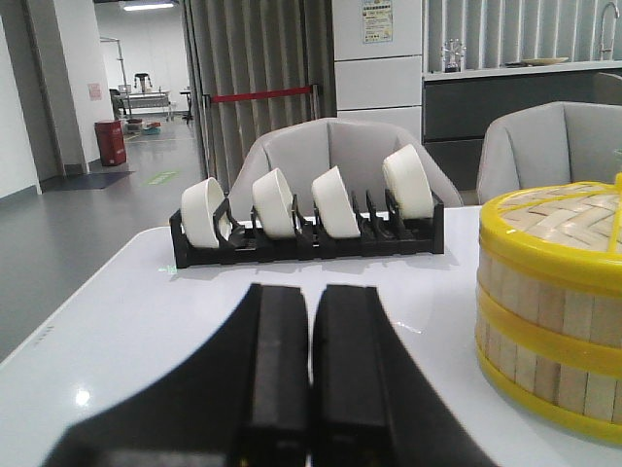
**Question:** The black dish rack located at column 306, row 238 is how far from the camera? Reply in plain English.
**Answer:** Depth: 28.4 inches.

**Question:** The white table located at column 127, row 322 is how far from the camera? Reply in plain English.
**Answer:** Depth: 22.3 inches.

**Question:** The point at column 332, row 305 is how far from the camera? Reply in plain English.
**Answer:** Depth: 4.2 inches.

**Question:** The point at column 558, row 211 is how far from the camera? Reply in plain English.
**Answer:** Depth: 15.1 inches.

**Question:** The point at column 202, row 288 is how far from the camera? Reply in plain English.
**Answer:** Depth: 25.3 inches.

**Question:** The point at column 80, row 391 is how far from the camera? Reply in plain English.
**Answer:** Depth: 17.6 inches.

